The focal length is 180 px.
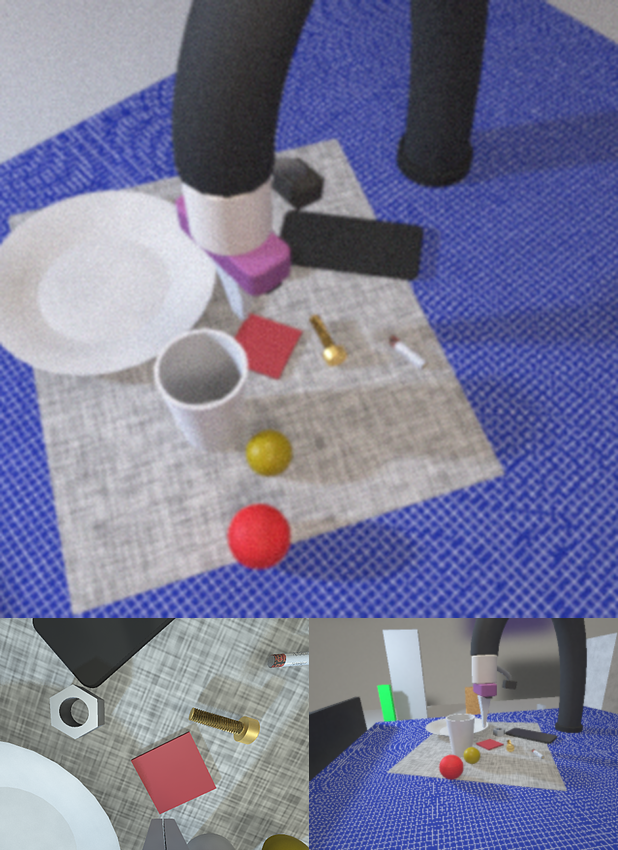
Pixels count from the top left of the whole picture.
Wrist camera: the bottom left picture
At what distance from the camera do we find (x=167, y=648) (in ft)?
0.511

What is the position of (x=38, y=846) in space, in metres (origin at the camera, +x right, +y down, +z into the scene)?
(-0.118, 0.114, 0.181)

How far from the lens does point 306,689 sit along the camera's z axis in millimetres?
160

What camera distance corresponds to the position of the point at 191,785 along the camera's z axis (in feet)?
0.556

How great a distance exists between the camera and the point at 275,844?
160 millimetres

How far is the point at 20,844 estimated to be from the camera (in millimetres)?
181

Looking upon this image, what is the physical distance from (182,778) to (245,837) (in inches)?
3.64

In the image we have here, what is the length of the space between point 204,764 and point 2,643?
0.211m

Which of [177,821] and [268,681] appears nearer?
[268,681]

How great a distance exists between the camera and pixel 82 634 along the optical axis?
14.7 cm

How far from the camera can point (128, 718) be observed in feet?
0.542

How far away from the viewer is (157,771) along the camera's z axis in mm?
168

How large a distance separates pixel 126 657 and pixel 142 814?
149 millimetres

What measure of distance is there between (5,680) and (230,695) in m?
0.205

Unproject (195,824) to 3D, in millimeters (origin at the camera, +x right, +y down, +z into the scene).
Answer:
(41, 92, 180)

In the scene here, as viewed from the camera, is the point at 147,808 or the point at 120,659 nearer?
the point at 120,659
